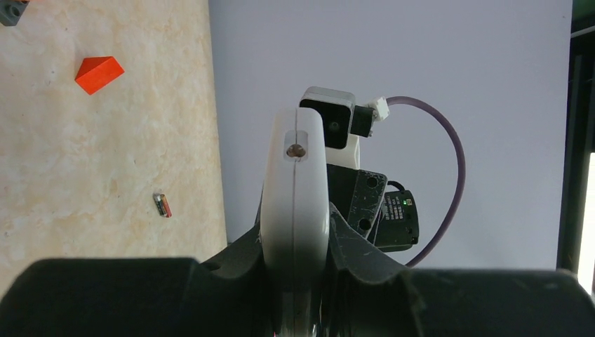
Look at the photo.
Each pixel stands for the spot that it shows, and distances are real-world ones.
d(the point at x=526, y=179, the point at x=145, y=45): 0.970m
d(the point at x=439, y=146, the point at x=297, y=38): 0.487m
d(the point at x=182, y=189, the point at x=156, y=143): 0.120m
camera range gap the point at x=526, y=179 over the point at x=145, y=45: 0.364m
camera range to the point at x=297, y=38: 0.812m
